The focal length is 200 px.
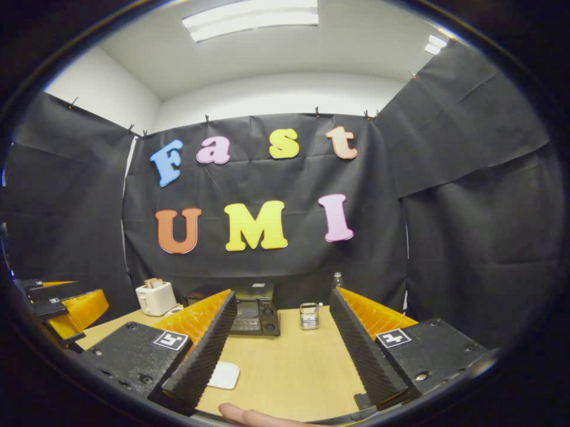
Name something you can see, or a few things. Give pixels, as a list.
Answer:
- small glass container (308, 316)

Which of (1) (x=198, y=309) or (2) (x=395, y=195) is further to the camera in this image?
(2) (x=395, y=195)

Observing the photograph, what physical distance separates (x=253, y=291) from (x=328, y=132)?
4.222 ft

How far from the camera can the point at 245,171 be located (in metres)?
1.20

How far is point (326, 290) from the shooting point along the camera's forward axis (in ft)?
3.29

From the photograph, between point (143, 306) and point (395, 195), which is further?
point (395, 195)

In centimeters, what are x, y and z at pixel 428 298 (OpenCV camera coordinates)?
(82.7, 54.0, 74.3)

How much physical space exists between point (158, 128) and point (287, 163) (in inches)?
61.75

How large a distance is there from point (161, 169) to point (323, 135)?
3.990 feet

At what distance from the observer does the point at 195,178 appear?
1143 mm

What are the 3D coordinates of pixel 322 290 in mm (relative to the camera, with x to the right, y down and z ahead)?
(216, 500, 1002)

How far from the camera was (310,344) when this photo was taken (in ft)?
1.67

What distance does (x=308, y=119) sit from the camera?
133.1 cm

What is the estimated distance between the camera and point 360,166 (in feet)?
3.95

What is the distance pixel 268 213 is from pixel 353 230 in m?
0.53

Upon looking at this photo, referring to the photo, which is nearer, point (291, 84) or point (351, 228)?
point (351, 228)

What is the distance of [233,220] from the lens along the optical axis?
1.11 m

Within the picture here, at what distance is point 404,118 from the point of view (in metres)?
0.92
